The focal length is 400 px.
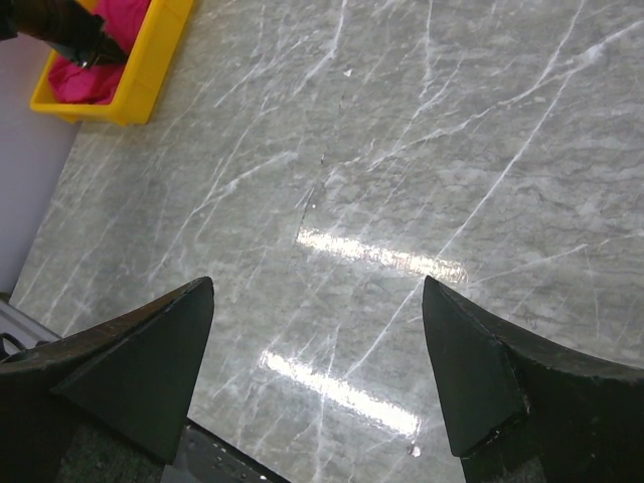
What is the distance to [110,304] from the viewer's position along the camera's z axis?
0.525 meters

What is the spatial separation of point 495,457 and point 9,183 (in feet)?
2.677

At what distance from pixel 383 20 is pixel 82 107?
44.3 centimetres

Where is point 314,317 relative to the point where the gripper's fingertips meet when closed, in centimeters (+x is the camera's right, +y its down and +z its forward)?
(-1.0, 5.7, 23.6)

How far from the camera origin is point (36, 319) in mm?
593

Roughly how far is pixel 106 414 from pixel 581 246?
12.80 inches

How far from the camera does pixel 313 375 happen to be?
37.0 centimetres

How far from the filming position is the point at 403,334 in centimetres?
34.3

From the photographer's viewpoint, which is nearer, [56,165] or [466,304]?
[466,304]

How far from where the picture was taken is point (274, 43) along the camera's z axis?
511 mm

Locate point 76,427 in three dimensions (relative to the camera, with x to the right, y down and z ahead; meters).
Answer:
(-0.046, 0.034, 0.071)

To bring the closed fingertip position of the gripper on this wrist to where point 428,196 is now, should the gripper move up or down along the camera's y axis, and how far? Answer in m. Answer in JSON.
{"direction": "up", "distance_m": 0.058}

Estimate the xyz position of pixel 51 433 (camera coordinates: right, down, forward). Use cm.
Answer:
(-4.6, 3.2, 6.5)

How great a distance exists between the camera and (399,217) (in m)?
0.372

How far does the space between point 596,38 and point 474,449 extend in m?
0.378

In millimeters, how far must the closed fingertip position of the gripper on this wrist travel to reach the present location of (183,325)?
50

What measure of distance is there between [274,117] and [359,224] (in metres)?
0.186

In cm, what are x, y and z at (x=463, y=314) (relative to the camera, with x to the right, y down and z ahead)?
(3.6, 2.0, 10.5)

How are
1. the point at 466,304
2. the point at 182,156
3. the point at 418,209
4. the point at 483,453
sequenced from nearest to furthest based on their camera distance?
the point at 483,453 → the point at 466,304 → the point at 418,209 → the point at 182,156

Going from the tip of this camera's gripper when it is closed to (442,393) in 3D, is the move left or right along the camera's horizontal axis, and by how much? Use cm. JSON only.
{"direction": "right", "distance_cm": 4.0}

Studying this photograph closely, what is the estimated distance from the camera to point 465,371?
0.329 feet

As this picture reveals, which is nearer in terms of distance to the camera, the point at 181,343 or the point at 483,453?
the point at 483,453

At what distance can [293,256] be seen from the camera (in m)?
0.414

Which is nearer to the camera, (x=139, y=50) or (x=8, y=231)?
(x=139, y=50)

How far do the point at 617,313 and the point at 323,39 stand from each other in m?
0.411

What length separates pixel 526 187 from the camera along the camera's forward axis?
32.8cm

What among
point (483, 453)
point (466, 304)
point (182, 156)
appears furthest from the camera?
point (182, 156)
